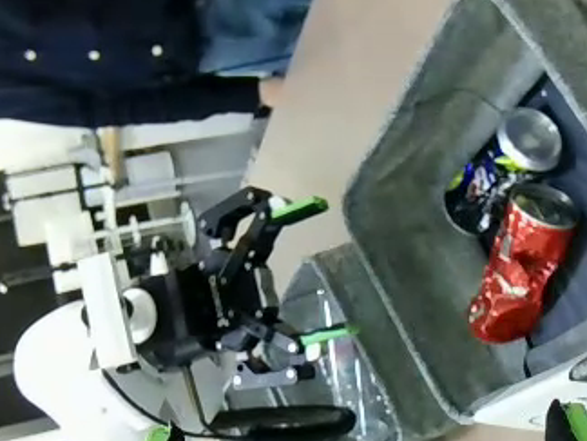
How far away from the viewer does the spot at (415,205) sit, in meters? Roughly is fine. Somewhere near 0.59 m.
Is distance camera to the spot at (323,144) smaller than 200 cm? yes
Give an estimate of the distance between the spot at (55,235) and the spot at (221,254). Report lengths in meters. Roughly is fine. About 5.41 m, straight-line.
